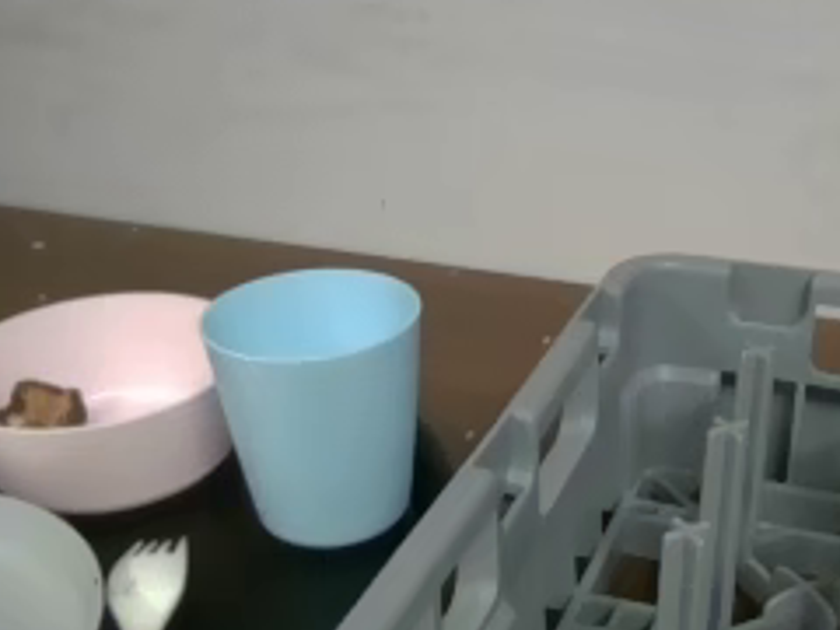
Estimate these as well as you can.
(1) wondering how long the light blue cup is
I need it in m.
Solution: I'd say 0.103 meters.
(2) what depth is the light blue cup at
I need it in m.
Solution: Roughly 0.436 meters from the viewpoint.
(3) The light blue cup less wide than 0.029 meters? True or false?
Solution: false
(4) What's the z-distance of the small white bowl from the camera? I need it in m.
Solution: I'd say 0.496 meters.
